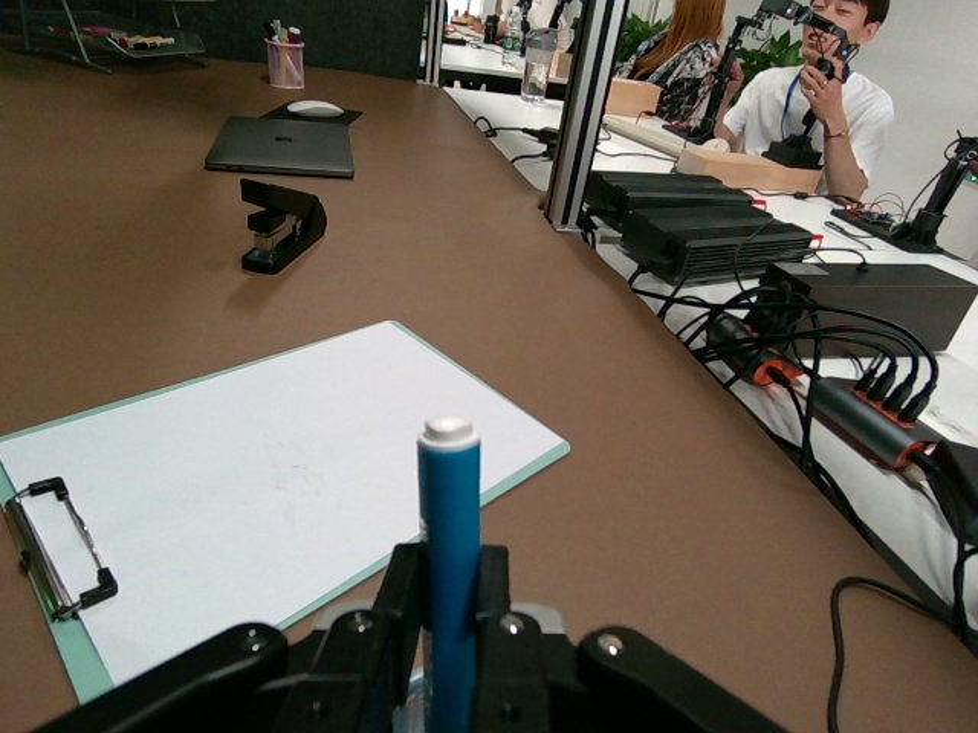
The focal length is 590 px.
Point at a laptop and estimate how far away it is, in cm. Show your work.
Position in the image: (252, 144)
Edge pixels: (214, 142), (351, 150)
Span in the image = sqrt((351 - 214)**2 + (150 - 142)**2) = 137 px
True span ~ 21.4 cm
Distance = focal length * true span / span in the image = 590 * 21.4 / 137 = 92.2 cm
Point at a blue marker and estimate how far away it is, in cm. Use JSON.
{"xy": [450, 442], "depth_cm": 13.8}
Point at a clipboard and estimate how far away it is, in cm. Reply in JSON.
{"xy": [242, 492], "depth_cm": 35.3}
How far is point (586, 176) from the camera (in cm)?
81.3
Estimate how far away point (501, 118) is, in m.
1.506
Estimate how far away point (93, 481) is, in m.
0.343
